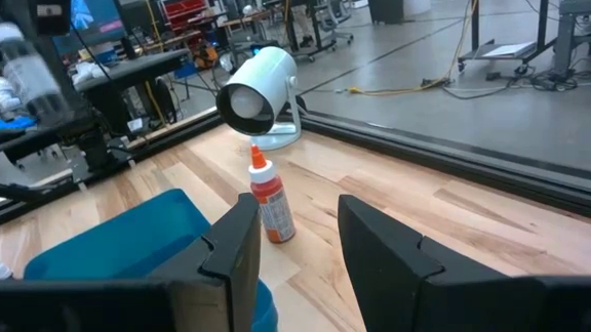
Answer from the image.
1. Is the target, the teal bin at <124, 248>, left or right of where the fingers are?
Pretty sure it's left.
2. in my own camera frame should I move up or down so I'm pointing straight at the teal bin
Shift down.
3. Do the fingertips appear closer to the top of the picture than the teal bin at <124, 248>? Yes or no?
Yes.
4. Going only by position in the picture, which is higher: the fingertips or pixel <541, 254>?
In the picture, the fingertips appear higher than pixel <541, 254>.
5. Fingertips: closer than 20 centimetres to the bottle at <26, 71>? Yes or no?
no
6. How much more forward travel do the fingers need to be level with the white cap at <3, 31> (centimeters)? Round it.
Close to 23 centimetres.
